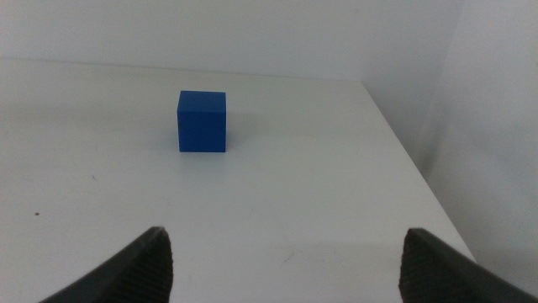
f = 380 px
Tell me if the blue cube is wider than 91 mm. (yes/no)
no

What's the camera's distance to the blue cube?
421 mm, roughly.

